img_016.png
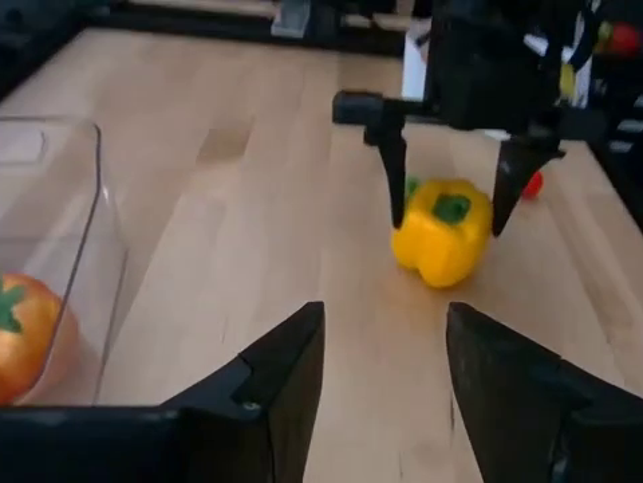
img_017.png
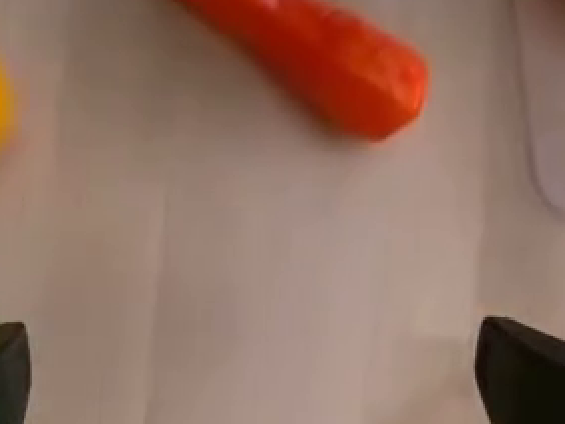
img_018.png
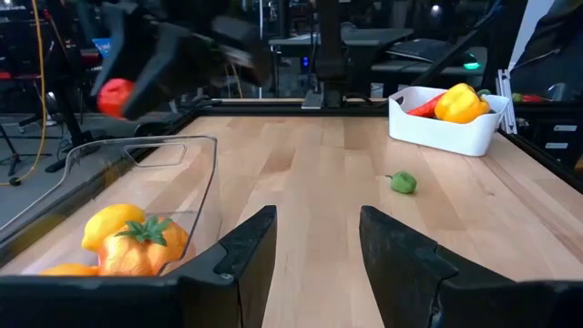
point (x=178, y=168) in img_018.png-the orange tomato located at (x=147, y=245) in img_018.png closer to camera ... the orange tomato located at (x=147, y=245) in img_018.png
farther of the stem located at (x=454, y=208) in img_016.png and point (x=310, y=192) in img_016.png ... point (x=310, y=192) in img_016.png
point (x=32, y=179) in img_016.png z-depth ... 44 centimetres
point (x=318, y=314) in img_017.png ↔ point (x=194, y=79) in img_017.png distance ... 11 centimetres
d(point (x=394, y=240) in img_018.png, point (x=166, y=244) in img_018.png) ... 24 centimetres
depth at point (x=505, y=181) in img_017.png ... 31 centimetres
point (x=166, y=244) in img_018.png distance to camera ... 26 centimetres
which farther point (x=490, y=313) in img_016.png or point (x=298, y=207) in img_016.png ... point (x=298, y=207) in img_016.png
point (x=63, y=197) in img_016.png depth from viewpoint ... 42 centimetres
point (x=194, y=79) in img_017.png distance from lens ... 28 centimetres
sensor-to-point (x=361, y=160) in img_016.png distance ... 49 centimetres
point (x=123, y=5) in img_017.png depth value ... 27 centimetres
